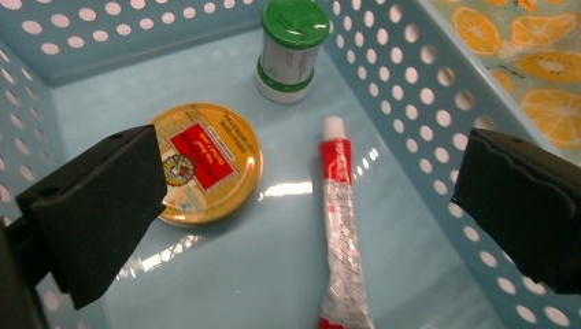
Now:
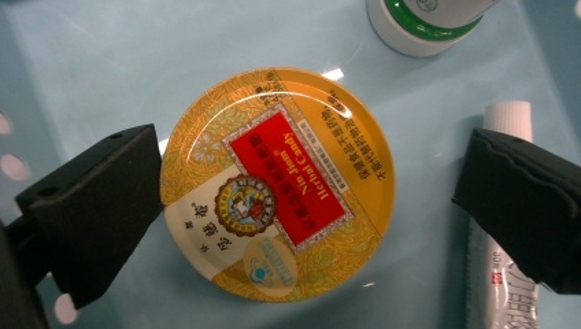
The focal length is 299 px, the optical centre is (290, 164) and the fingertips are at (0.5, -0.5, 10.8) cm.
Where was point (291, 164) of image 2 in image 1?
[203, 147]
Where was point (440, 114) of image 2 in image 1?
[302, 132]
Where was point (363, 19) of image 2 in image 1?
[253, 87]
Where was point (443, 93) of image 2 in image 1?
[303, 121]
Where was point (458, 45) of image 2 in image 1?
[309, 97]
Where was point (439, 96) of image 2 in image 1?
[300, 123]
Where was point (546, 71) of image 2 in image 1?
[361, 108]
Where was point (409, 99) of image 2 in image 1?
[283, 125]
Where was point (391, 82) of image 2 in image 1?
[271, 117]
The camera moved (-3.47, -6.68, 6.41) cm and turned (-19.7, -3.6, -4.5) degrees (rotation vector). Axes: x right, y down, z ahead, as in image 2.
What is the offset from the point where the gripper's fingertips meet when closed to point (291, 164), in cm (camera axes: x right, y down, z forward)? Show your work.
Same point in image 1: (203, 147)
Lens distortion: small
With the camera's turn undone = (203, 147) rotated by (19.7, 3.6, 4.5) degrees = (223, 32)
Disparity in y = 32 - 164 = -132 px
Pixels from centre = 32 - 164 = -132 px
Depth = (focal length * move down - pixels from centre * move ahead) / disparity = (299 * (-6.68) - (-132) * 6.41) / (-132) = (-1997.32 - (-846.12)) / (-132) = -1151.2 / (-132) = 8.7 cm
Right of the camera = (x - centre x) * depth / focal length = (291 - 290) * 8.7 / 299 = 0.0 cm
Down from the camera = (y - centre y) * depth / focal length = (164 - 164) * 8.7 / 299 = 0.0 cm
Offset = (right, down, depth) - fingertips = (0.0, 0.0, 8.7) - (0.5, -0.5, 10.8) = (-0.5, 0.5, -2.1) cm
Would the fingertips close on that exact spot? yes
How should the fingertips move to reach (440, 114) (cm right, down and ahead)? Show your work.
Same point in image 1: (302, 132)
Lens distortion: small
With the camera's turn undone = (302, 132) rotated by (19.7, 3.6, 4.5) degrees = (330, 21)
Disparity in x = 330 - 440 = -110 px
Pixels from centre = 330 - 290 = 40 px
Depth = (focal length * move right - pixels from centre * move ahead) / disparity = (299 * (-3.47) - 40 * 6.41) / (-110) = (-1037.53 - 256.4) / (-110) = -1293.93 / (-110) = 11.8 cm
Right of the camera = (x - centre x) * depth / focal length = (440 - 290) * 11.8 / 299 = 5.9 cm
Down from the camera = (y - centre y) * depth / focal length = (114 - 164) * 11.8 / 299 = -2.0 cm
Offset = (right, down, depth) - fingertips = (5.9, -2.0, 11.8) - (0.5, -0.5, 10.8) = (5.4, -1.5, 1.0) cm
Would the fingertips close on that exact spot? no
